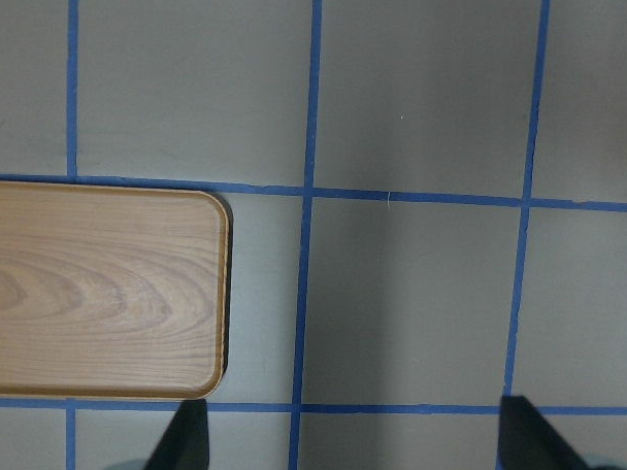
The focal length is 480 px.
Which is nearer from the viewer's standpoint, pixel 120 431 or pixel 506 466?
pixel 506 466

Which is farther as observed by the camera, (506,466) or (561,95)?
(561,95)

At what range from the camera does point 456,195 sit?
522mm

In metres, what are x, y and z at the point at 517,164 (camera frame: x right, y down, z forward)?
(0.224, -0.078, 0.524)

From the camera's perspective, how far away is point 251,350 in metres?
0.522

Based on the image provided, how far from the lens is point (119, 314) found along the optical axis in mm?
506

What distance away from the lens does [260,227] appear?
510 mm

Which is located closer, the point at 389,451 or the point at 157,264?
the point at 157,264

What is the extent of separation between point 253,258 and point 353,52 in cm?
24.2

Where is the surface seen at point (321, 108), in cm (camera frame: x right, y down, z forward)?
(0.8, -13.3, 50.3)

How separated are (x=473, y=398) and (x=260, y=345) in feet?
0.829

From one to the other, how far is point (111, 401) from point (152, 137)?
11.28 inches

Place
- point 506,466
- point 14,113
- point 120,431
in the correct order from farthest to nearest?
point 120,431, point 14,113, point 506,466

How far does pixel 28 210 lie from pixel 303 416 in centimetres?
36.6

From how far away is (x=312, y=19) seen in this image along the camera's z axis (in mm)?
493

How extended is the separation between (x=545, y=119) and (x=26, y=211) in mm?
559

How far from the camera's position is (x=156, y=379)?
516mm

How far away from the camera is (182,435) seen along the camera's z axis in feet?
0.407

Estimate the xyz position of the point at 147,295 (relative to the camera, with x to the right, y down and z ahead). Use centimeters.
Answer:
(-17.6, 6.4, 50.6)

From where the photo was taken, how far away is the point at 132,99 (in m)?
0.488

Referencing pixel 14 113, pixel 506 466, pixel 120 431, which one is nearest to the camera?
pixel 506 466

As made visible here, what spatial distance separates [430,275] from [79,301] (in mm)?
377

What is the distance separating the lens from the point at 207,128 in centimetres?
49.6
